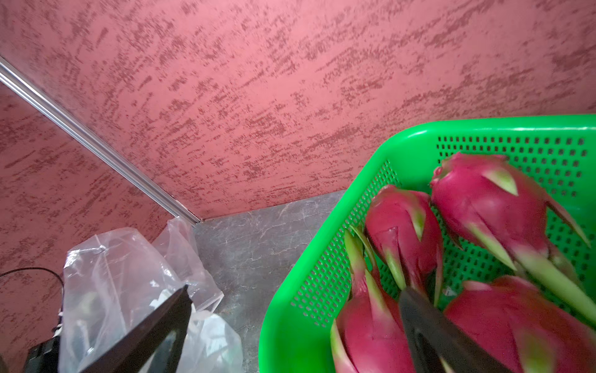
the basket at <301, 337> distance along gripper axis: 9.0 cm.
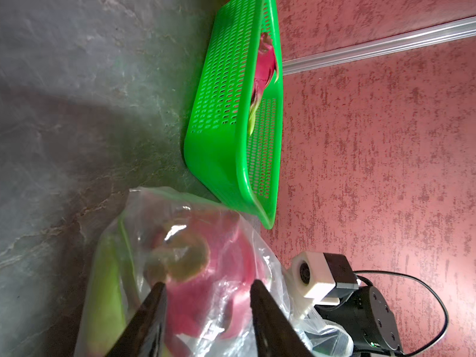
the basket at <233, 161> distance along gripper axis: 13.2 cm.
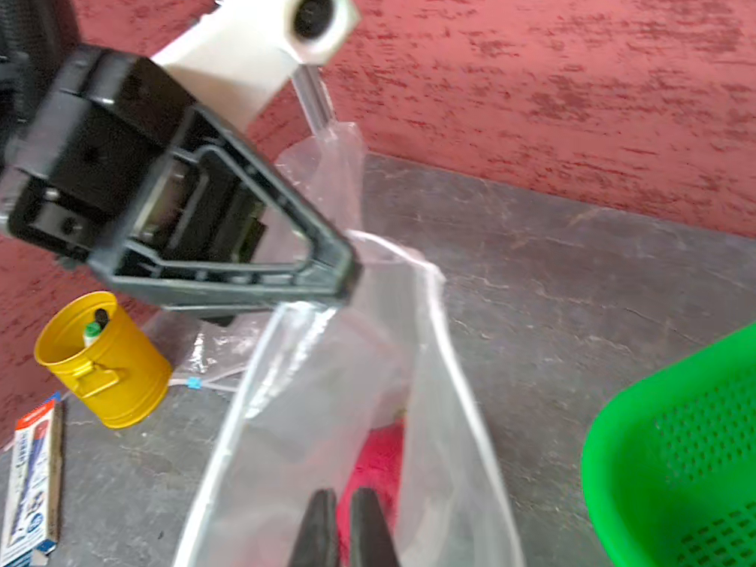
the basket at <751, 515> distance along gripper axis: 15.5 cm.
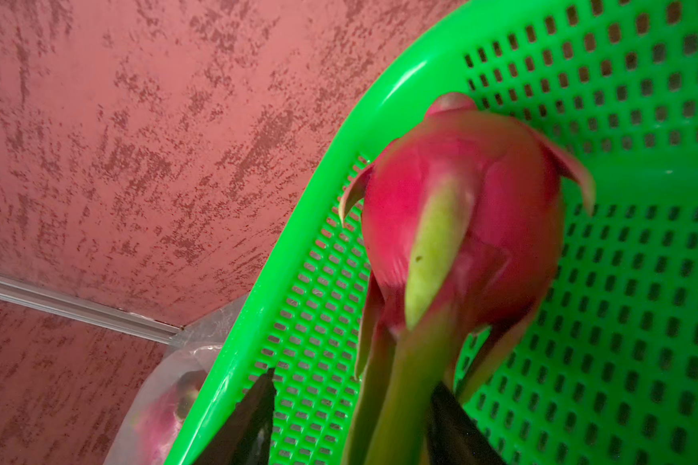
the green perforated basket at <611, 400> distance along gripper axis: 0.5 cm.
